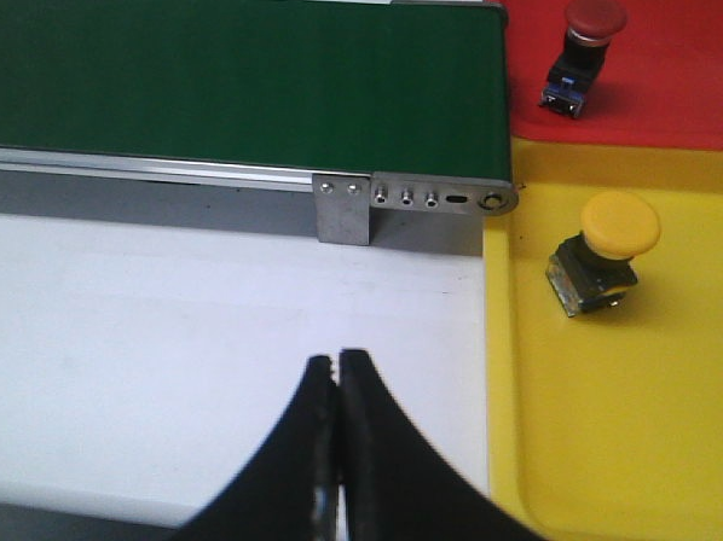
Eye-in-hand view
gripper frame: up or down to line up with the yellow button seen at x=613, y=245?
down
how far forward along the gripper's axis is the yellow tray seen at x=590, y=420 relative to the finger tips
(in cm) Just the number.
16.7
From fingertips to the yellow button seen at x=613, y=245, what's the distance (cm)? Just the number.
22.2
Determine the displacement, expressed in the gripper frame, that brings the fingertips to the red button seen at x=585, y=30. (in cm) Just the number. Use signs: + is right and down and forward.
[15.5, -6.0, 30.4]
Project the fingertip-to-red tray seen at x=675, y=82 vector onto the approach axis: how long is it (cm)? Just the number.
36.9
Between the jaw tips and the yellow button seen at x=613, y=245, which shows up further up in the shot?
the yellow button seen at x=613, y=245
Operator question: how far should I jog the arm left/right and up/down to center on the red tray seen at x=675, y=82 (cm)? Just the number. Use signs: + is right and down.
[25.3, -2.1]
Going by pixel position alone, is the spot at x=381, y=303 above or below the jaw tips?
above
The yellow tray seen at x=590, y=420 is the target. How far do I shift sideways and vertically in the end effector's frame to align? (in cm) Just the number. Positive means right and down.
[13.3, 13.2]
